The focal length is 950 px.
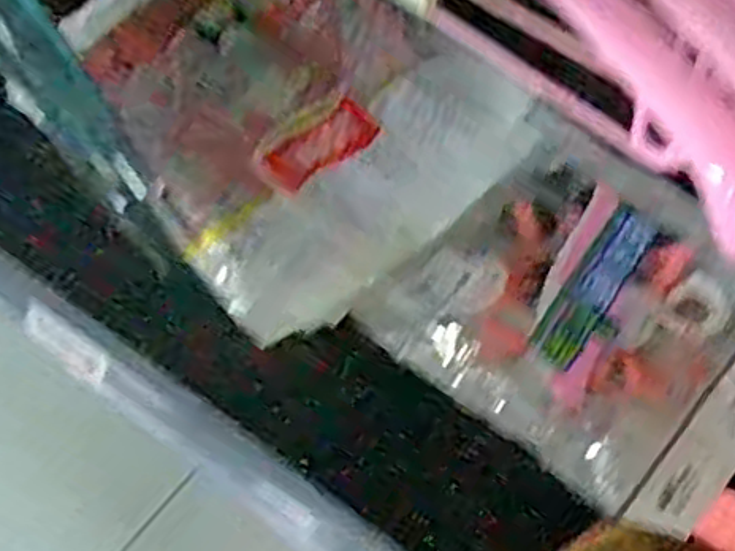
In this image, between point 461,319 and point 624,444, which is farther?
point 461,319

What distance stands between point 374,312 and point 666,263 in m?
0.237

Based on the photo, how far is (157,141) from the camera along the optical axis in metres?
0.868

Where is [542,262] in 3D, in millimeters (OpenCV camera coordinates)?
(144, -12, 773)

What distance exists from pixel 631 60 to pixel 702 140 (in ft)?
0.148

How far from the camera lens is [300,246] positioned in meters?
0.806

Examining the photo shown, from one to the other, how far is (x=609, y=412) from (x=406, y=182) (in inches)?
10.19

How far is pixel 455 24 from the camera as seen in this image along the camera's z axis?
466mm

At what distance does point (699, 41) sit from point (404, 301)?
0.429 meters

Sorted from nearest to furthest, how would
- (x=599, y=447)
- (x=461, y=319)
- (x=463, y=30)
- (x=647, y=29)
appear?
(x=647, y=29) → (x=463, y=30) → (x=599, y=447) → (x=461, y=319)

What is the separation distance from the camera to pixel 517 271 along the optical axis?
30.45 inches

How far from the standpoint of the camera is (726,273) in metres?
0.737

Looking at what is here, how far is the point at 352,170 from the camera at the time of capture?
81.9 cm

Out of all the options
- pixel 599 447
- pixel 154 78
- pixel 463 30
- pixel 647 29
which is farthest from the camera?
pixel 154 78

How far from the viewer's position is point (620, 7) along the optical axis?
0.386 metres

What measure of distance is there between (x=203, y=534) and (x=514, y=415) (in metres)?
0.224

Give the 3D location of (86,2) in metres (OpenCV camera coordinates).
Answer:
(-0.234, -0.239, 0.933)

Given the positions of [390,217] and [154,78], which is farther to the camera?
[154,78]

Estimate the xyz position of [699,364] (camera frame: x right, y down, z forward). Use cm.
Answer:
(25.8, 7.0, 70.8)

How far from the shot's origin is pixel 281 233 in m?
0.806

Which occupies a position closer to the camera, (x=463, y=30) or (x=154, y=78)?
(x=463, y=30)

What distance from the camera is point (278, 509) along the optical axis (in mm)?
676

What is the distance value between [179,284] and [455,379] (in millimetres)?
221
